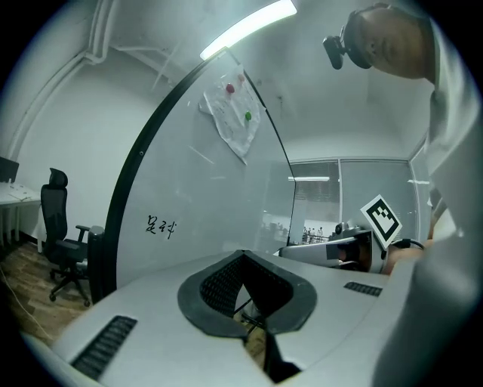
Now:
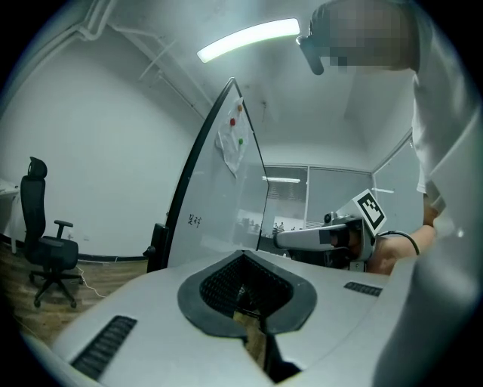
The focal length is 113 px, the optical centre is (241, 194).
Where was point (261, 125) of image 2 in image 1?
[280, 122]
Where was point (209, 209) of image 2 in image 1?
[193, 209]
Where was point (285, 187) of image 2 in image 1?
[314, 186]
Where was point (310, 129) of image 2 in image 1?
[334, 118]
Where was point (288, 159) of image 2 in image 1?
[314, 154]
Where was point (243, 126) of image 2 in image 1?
[249, 99]
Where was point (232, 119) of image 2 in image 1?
[230, 85]
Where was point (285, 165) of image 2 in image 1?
[312, 160]
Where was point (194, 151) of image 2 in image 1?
[155, 112]
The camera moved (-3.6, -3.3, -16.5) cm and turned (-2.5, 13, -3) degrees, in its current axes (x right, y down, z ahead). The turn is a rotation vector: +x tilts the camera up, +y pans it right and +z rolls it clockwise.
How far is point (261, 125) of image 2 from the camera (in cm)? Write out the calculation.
Match in image 1: (280, 122)
Lens distortion: too large to triangulate
Depth by eye ≈ 261.4 cm
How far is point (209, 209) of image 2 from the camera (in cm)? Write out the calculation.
Match in image 1: (193, 209)
Lens distortion: small
With the camera's turn undone = (193, 209) rotated by (2.5, -13, 3) degrees = (158, 202)
Disparity in x = 158 − 209 = -51 px
Pixels from centre = 158 − 241 = -83 px
Depth = (focal length × move right − pixels from centre × move ahead) / disparity = (113 × (-3.6) − (-83) × (-16.5)) / (-51) = (-406.8 − 1369.5) / (-51) = -1776.3 / (-51) = 34.8 cm
